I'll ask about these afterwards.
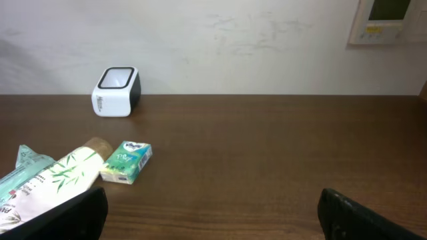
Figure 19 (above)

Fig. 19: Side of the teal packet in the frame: left.
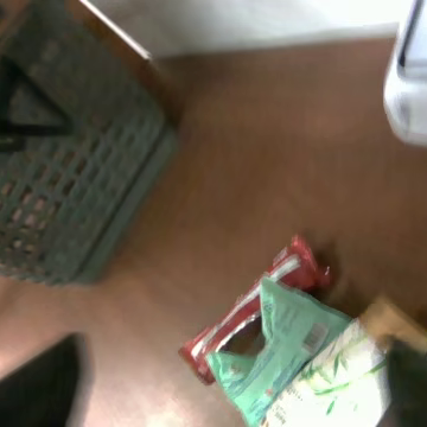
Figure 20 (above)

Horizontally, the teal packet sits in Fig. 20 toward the right.
